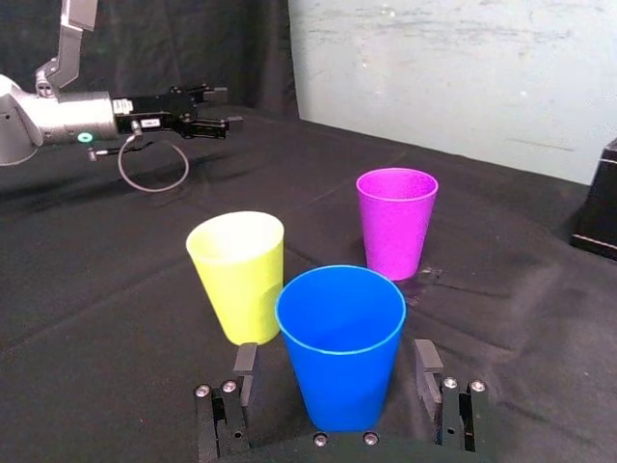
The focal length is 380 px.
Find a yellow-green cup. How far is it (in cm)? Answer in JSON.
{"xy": [238, 275], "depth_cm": 22.7}
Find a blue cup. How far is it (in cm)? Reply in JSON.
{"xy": [342, 340], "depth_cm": 22.8}
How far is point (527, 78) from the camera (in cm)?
68.5
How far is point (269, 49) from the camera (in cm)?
99.4
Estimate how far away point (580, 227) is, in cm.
34.0
